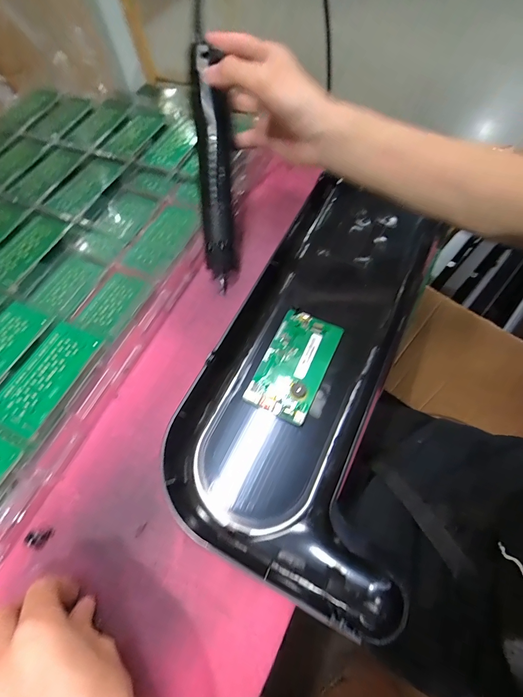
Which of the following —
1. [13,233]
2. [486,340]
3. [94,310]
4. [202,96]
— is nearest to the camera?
[202,96]

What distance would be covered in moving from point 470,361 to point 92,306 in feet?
2.06

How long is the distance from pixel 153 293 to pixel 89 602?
0.28 m

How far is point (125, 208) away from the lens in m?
0.43

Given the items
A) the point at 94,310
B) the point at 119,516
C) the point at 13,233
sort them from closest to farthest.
the point at 119,516 < the point at 94,310 < the point at 13,233

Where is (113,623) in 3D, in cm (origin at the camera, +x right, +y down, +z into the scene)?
(-11.0, 20.5, 25.3)

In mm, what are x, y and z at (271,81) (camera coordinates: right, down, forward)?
(7, -208, 265)

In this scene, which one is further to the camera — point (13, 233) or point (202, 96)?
point (13, 233)

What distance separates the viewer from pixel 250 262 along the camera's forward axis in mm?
401

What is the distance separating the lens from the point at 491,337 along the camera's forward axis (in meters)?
0.60

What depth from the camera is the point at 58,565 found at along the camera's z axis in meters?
0.27

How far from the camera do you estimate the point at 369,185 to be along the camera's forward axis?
0.32m

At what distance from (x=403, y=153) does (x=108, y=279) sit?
1.067 feet

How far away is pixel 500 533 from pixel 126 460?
403mm

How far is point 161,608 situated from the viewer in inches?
10.12

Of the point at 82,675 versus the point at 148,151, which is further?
the point at 148,151

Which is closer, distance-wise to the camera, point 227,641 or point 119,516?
point 227,641

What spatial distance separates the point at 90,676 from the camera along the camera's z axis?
0.602ft

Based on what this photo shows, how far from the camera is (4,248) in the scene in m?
0.41

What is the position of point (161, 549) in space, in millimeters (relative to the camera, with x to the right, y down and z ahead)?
(-82, 164, 278)

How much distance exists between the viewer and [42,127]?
0.52m

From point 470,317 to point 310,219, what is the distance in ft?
1.23

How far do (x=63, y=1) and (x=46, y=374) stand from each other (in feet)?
3.33
